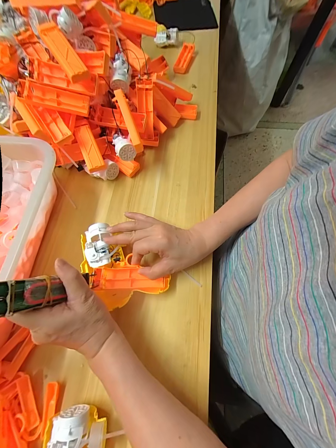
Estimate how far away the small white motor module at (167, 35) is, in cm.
57.3
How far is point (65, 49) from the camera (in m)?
0.31
